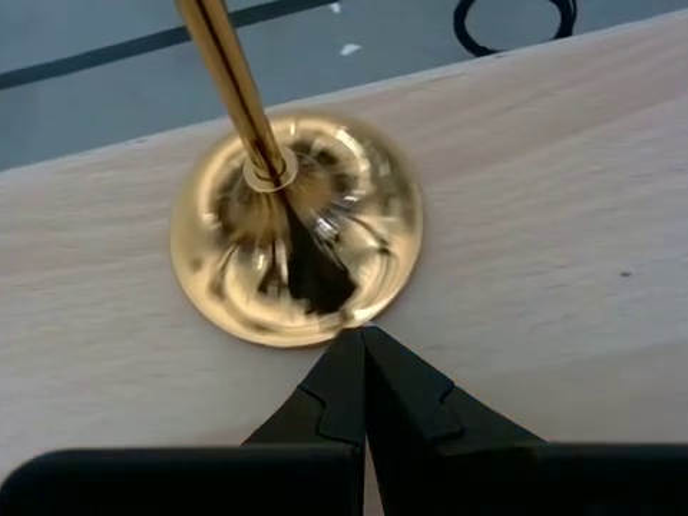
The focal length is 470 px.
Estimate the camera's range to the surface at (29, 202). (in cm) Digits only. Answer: 13.0
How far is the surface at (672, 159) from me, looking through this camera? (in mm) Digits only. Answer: 118
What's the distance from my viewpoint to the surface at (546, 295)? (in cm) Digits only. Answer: 11.0
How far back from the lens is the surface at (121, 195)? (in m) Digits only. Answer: 0.128
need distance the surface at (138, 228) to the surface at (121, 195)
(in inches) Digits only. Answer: 0.5
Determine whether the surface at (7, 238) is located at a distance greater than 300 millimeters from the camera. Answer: nope
